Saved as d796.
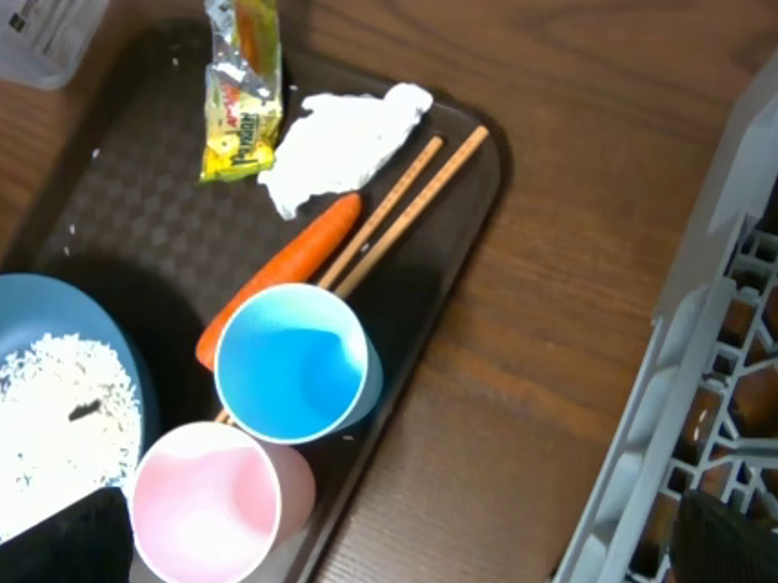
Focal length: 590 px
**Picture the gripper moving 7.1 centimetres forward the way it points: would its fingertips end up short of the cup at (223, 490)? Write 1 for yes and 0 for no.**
1

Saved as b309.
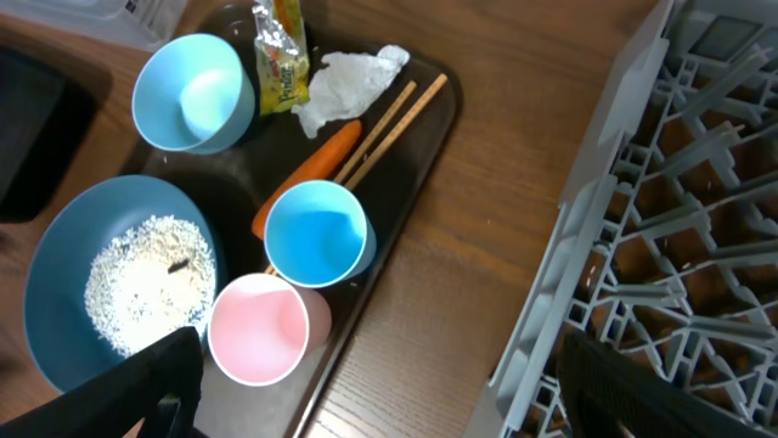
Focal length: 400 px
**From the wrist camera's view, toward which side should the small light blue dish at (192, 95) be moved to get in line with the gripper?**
right

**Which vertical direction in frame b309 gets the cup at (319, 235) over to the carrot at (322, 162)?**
up

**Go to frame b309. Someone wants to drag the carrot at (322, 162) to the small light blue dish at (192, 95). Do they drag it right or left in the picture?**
left

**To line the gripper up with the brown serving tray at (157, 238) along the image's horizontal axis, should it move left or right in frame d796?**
left

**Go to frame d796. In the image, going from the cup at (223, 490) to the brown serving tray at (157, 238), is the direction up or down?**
up

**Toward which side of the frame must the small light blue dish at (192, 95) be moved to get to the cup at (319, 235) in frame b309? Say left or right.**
right

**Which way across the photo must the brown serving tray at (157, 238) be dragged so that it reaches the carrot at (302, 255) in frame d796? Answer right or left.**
right

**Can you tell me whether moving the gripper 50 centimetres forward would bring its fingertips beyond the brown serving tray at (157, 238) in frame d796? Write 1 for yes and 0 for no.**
1

